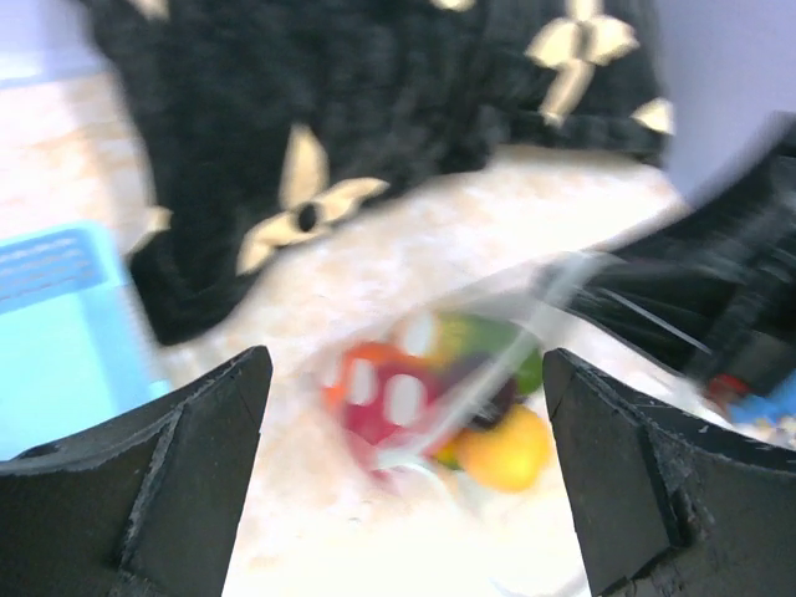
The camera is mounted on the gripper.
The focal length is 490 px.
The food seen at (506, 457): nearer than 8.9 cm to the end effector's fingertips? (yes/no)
No

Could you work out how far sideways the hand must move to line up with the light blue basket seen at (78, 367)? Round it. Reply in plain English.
Something like 27 cm to the left.

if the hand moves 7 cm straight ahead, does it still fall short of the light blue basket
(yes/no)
Yes

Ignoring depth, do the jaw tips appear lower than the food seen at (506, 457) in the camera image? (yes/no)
No.

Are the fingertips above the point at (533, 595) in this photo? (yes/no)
Yes.

